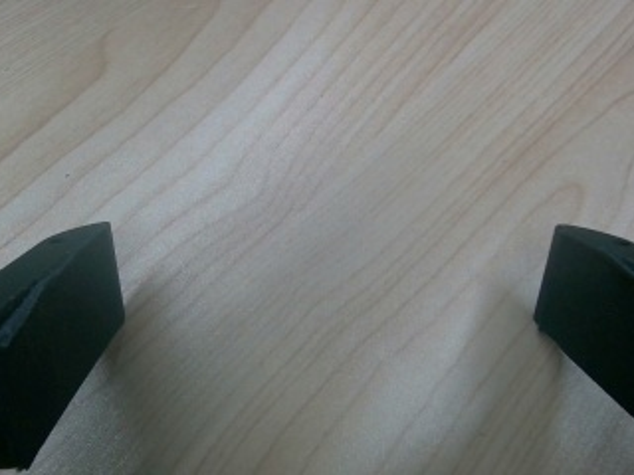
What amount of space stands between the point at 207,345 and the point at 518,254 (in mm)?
102

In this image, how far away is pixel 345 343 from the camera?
128 millimetres

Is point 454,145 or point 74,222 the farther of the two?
point 454,145

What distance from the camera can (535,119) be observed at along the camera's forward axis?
0.161 meters

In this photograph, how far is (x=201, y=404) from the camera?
0.119 m

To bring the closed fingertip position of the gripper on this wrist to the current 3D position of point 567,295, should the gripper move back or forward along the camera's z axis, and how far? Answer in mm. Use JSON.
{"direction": "back", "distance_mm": 20}

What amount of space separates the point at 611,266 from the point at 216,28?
0.150 metres

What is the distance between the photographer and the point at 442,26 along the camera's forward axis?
0.172m

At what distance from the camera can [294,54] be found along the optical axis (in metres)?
0.162

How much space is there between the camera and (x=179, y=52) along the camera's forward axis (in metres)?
0.158

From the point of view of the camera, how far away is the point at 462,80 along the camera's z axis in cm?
16.4

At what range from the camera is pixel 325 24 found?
168mm

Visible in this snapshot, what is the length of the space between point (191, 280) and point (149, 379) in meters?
0.031

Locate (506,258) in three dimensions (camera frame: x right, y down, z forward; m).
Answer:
(0.060, 0.007, 0.141)

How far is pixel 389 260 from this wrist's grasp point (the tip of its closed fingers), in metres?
0.033

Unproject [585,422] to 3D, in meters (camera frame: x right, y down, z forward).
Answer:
(0.076, 0.053, 0.126)

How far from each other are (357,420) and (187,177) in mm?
93

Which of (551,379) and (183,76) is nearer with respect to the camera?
(551,379)

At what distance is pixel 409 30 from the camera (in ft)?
0.557

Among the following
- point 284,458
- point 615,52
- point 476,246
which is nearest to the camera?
point 284,458

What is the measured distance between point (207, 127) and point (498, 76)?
0.111 m

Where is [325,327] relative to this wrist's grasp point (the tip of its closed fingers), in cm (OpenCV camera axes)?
(-0.1, 2.5, 1.7)

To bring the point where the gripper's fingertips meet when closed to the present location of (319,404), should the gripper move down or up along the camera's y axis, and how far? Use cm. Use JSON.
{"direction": "down", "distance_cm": 4.6}

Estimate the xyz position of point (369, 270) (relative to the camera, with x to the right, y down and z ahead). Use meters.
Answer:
(0.016, 0.010, 0.136)

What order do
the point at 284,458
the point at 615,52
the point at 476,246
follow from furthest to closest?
1. the point at 615,52
2. the point at 476,246
3. the point at 284,458

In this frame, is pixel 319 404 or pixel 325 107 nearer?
pixel 319 404

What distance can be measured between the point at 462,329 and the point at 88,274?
0.104 meters
